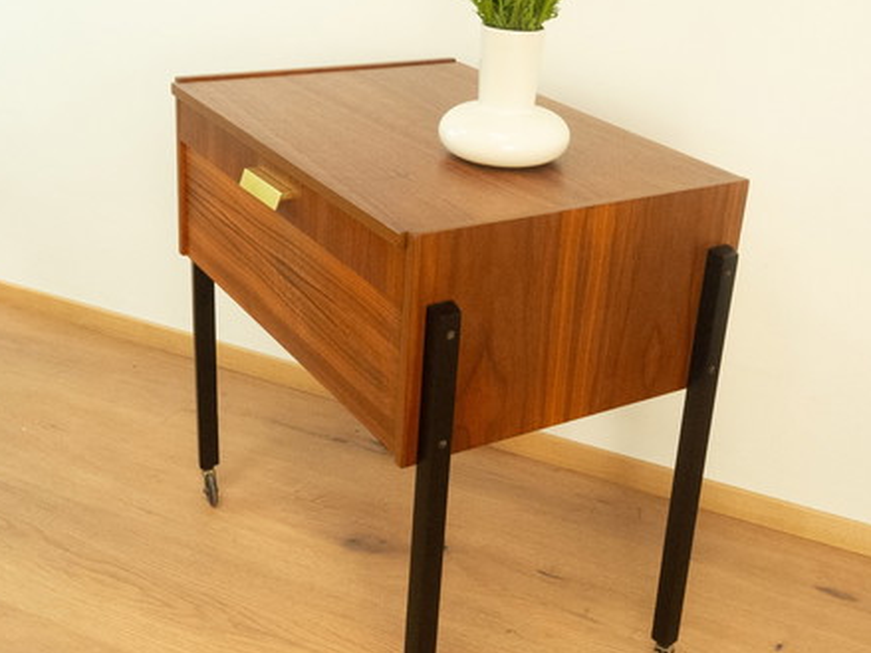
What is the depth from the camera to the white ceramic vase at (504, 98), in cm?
127.3
